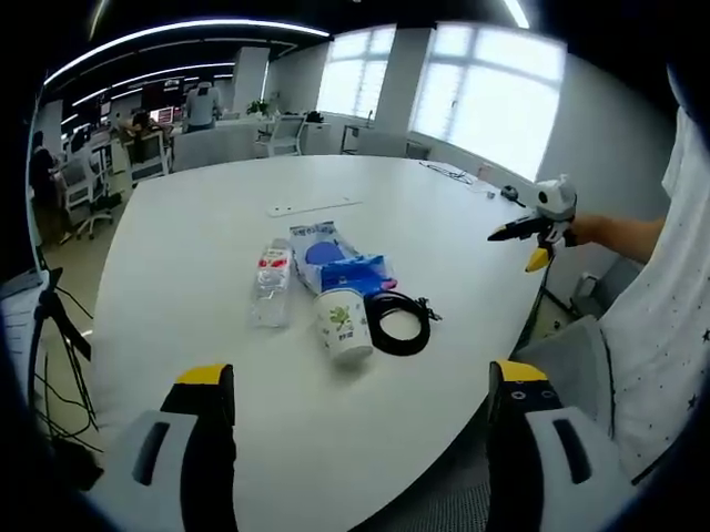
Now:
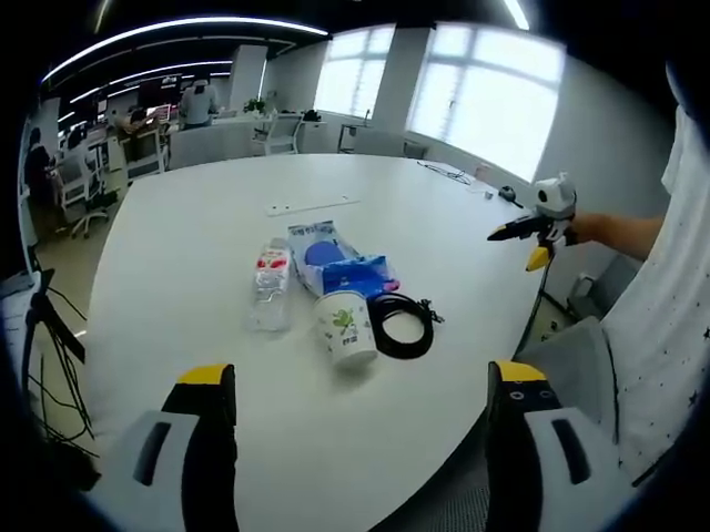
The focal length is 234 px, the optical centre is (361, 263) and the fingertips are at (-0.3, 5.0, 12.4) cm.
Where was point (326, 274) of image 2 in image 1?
[325, 273]
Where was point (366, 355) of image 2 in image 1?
[361, 350]
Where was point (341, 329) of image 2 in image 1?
[337, 325]
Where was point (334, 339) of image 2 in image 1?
[331, 335]
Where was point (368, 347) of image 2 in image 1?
[364, 343]
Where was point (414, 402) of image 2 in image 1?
[409, 398]
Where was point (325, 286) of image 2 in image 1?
[323, 284]
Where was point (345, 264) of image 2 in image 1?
[344, 263]
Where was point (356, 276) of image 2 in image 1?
[355, 275]
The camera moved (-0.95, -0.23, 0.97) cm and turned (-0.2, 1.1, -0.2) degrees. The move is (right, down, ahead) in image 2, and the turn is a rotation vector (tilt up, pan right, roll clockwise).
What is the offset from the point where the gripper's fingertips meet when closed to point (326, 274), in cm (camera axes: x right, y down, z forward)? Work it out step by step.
Same point in image 1: (325, 273)
Lens distortion: small
With the camera's turn undone = (325, 273) rotated by (0.2, -1.1, 0.2) degrees = (320, 272)
Parallax in x = 320 − 326 = -6 px, too small to triangulate
Depth by eye ≈ 32.1 cm
Right of the camera = (x − centre x) × depth ÷ focal length = (326 − 361) × 32.1 ÷ 234 = -4.8 cm
Down from the camera = (y − centre y) × depth ÷ focal length = (274 − 263) × 32.1 ÷ 234 = 1.5 cm
Offset = (right, down, depth) − fingertips = (-4.8, 1.5, 32.1) − (-0.3, 5.0, 12.4) = (-4.5, -3.5, 19.7) cm
Between the fingers? no
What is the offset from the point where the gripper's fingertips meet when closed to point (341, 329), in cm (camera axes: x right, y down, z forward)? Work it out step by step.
Same point in image 1: (337, 325)
Lens distortion: small
With the camera's turn undone = (337, 325) rotated by (0.2, -1.1, 0.2) degrees = (332, 324)
Parallax in x = 332 − 341 = -9 px, too small to triangulate
Depth by eye ≈ 25.5 cm
Right of the camera ≈ -2.3 cm
Down from the camera ≈ 7.4 cm
Offset = (right, down, depth) − fingertips = (-2.3, 7.4, 25.5) − (-0.3, 5.0, 12.4) = (-2.0, 2.4, 13.1) cm
Between the fingers? no
